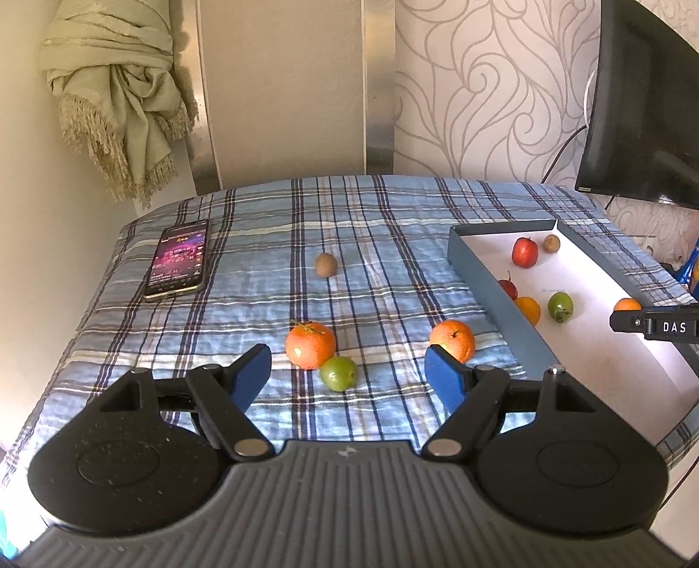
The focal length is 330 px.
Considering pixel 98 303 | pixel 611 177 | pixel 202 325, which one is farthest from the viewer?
pixel 611 177

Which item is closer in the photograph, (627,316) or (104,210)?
(627,316)

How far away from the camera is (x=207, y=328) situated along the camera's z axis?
0.285 m

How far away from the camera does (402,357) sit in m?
0.259

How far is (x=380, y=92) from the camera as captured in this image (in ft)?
1.640

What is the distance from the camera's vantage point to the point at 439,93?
1.827 feet

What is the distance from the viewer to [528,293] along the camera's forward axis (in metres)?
0.310

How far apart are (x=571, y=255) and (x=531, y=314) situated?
0.550 feet

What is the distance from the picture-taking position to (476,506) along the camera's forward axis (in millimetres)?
42

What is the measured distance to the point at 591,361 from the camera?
9.09 inches

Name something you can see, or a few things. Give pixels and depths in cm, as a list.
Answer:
- blue plaid cloth (271,306): 31.0 cm
- tangerine (310,344): 23.8 cm
- phone (178,260): 36.5 cm
- knotted curtain (118,101): 34.9 cm
- kiwi (327,264): 33.9 cm
- small green fruit (339,372): 22.8 cm

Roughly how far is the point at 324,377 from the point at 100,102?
0.457 metres

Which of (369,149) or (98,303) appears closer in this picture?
(98,303)

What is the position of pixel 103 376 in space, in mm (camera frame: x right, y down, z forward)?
(-227, 95, 229)

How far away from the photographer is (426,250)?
0.382 metres

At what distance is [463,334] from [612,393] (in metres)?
0.156

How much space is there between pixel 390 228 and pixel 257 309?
0.206m

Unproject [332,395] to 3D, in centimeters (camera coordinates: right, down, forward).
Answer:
(-1.2, 8.9, 23.1)
